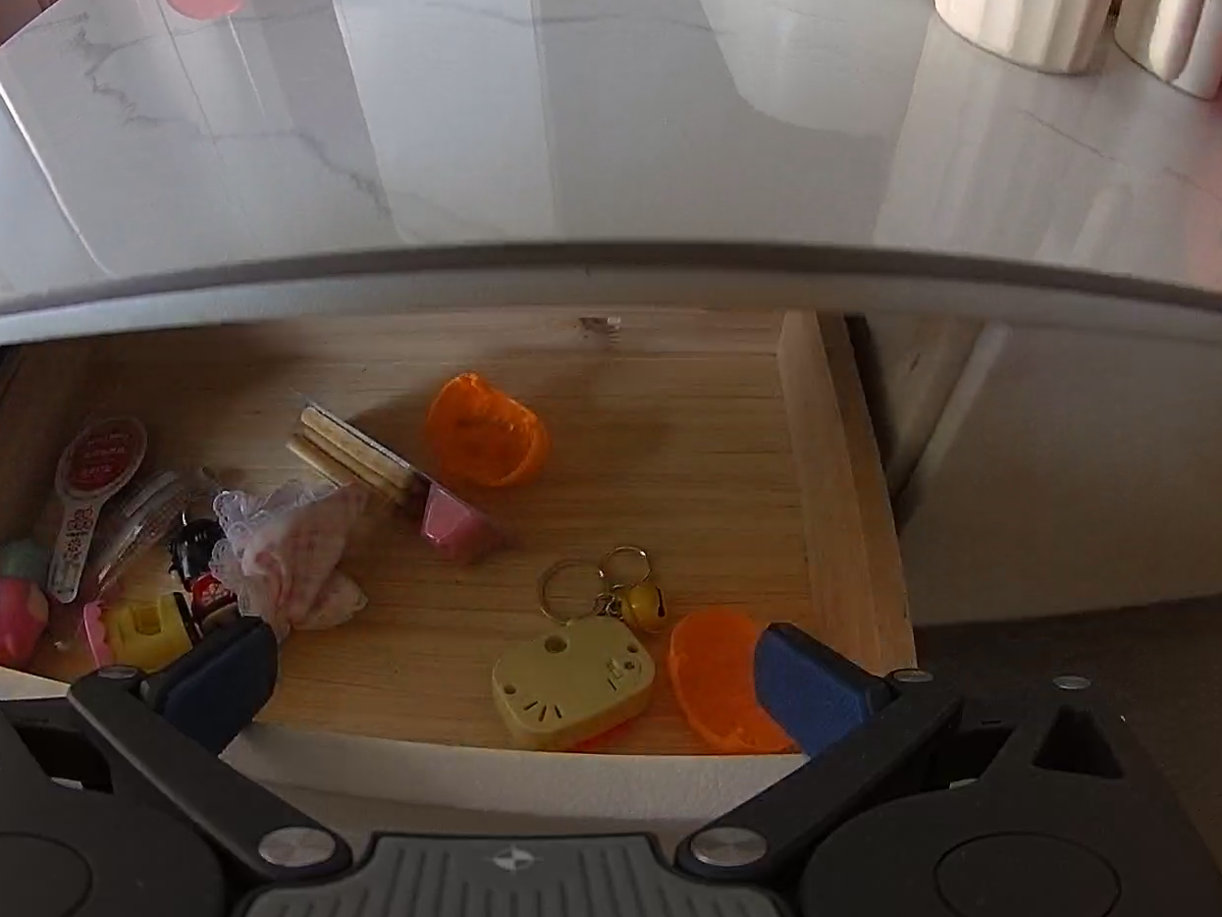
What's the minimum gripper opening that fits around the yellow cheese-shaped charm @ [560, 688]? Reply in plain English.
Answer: It measures about 2.3 inches.
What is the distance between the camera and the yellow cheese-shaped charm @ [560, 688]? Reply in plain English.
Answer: Looks like 10.0 inches.
